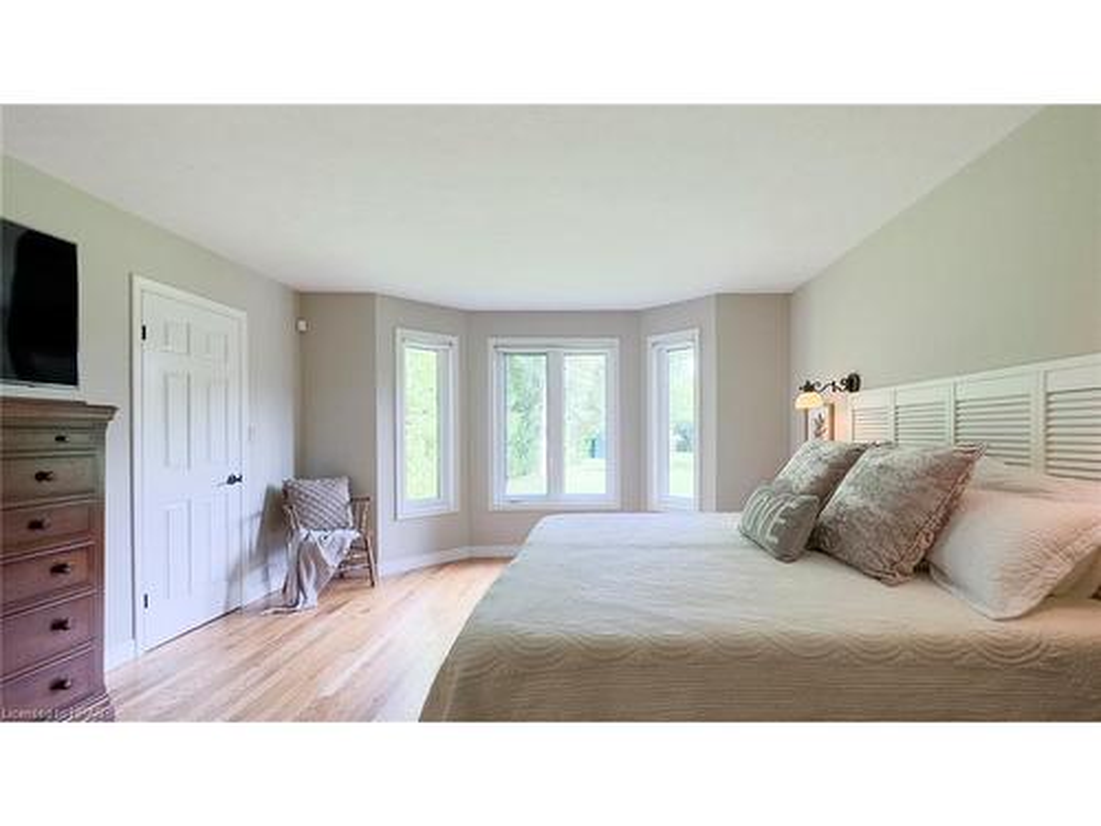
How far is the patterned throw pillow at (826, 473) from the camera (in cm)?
222.9
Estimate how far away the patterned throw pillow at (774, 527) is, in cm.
197.3
